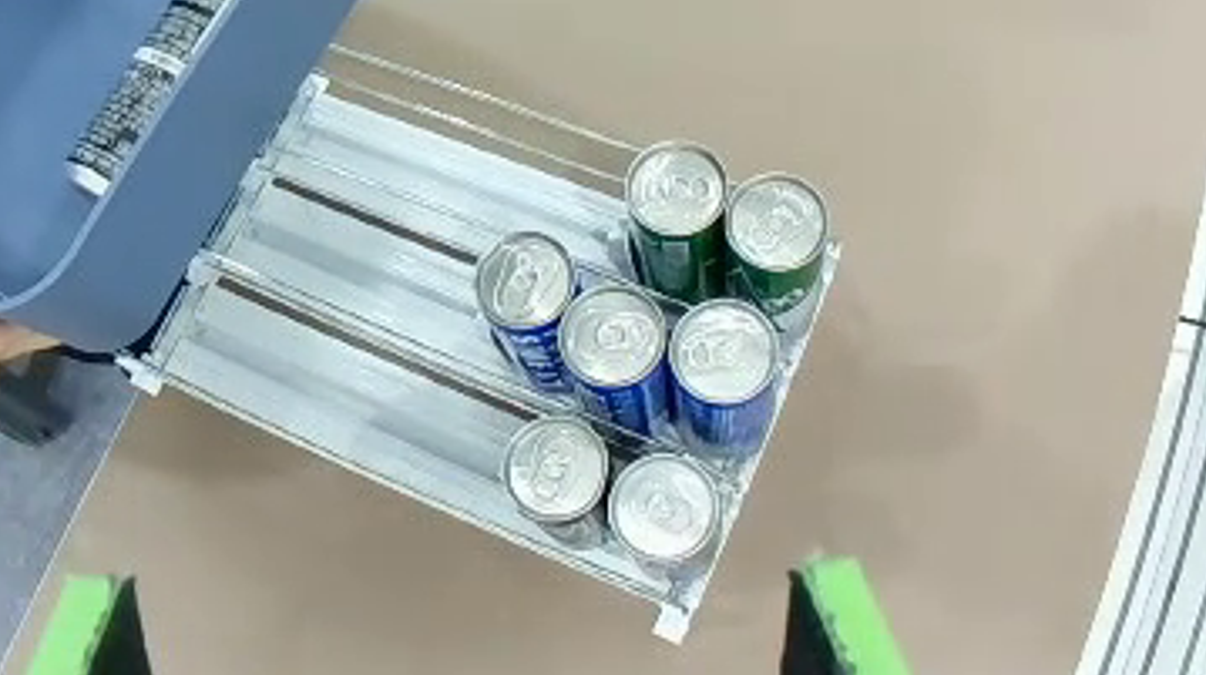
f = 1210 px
The dark can at pixel (x=525, y=273) is roughly 4.0 centimeters across.
In camera coordinates, the dark can at pixel (x=525, y=273) has a depth of 59.4 centimeters.
